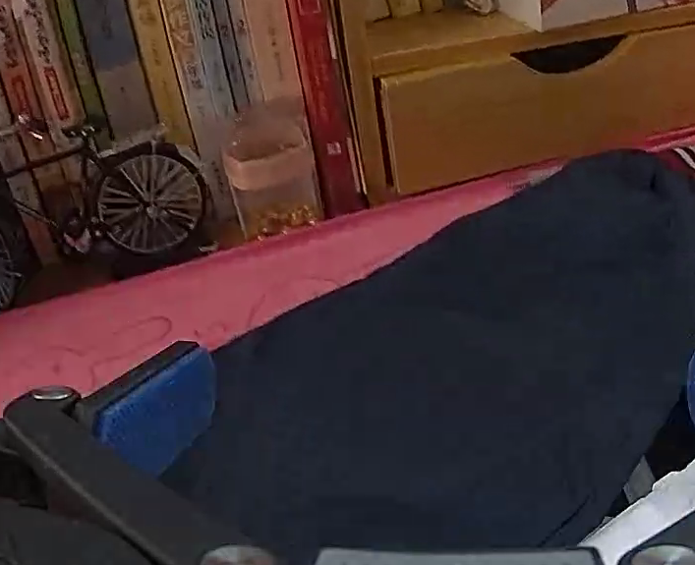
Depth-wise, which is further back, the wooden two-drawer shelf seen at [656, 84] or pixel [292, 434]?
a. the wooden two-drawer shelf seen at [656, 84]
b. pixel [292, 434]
a.
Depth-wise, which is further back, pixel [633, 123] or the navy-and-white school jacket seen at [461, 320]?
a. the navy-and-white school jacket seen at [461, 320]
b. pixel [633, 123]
b.
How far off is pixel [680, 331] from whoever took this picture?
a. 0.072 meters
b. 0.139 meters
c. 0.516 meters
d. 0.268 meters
d.
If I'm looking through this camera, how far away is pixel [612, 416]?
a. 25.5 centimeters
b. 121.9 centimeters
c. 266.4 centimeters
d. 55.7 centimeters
a.
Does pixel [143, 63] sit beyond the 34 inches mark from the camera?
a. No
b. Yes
a.
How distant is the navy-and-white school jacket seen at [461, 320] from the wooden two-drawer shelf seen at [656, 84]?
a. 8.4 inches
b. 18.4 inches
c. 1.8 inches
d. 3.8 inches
a.
